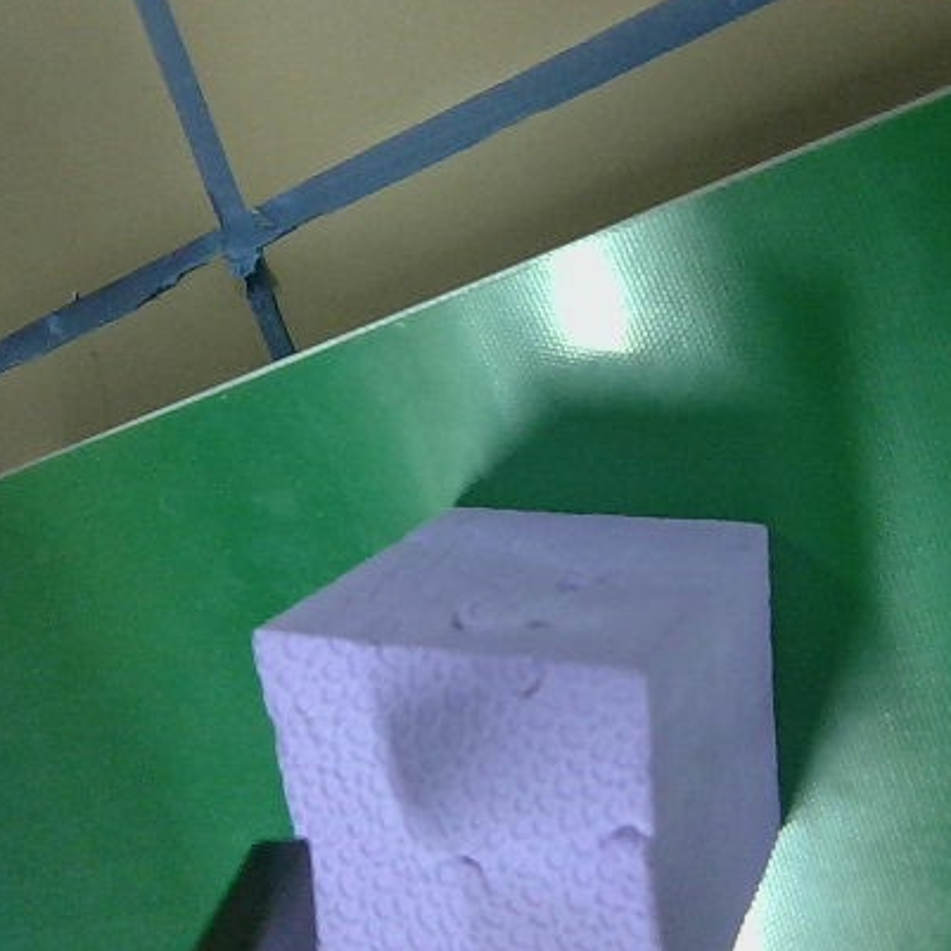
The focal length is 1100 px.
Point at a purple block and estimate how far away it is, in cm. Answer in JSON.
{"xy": [532, 783], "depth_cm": 15.0}
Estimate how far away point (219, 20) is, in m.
0.28
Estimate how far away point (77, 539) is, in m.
0.25
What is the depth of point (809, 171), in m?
0.16
